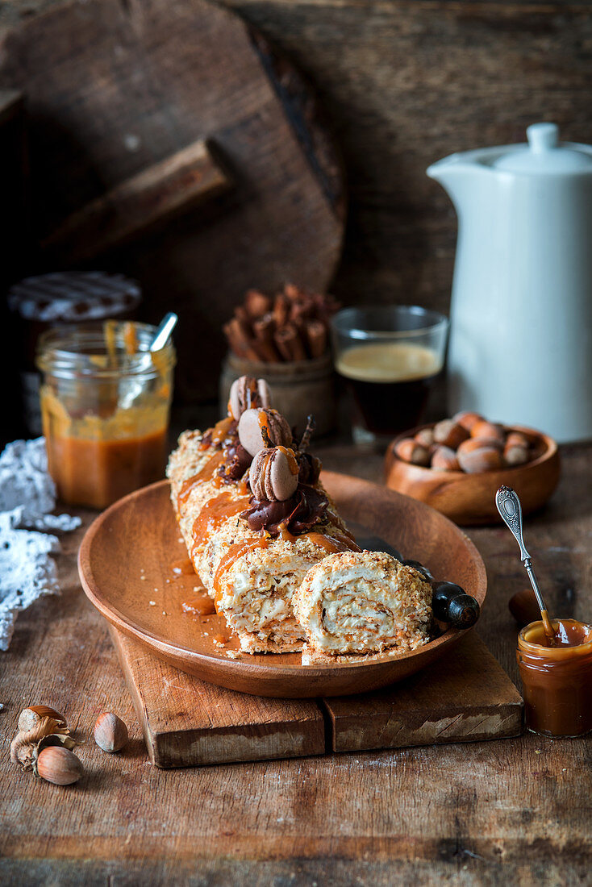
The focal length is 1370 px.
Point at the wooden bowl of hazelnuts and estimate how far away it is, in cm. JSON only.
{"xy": [472, 466], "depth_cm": 91.5}
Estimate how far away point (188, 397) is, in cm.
119.9
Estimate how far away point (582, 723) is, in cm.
70.7
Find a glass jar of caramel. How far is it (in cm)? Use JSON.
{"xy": [104, 409], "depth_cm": 95.7}
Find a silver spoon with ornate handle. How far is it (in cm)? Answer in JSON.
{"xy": [514, 528], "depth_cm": 74.0}
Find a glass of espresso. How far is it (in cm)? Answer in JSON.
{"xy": [388, 365], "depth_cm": 104.7}
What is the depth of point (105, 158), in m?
1.112
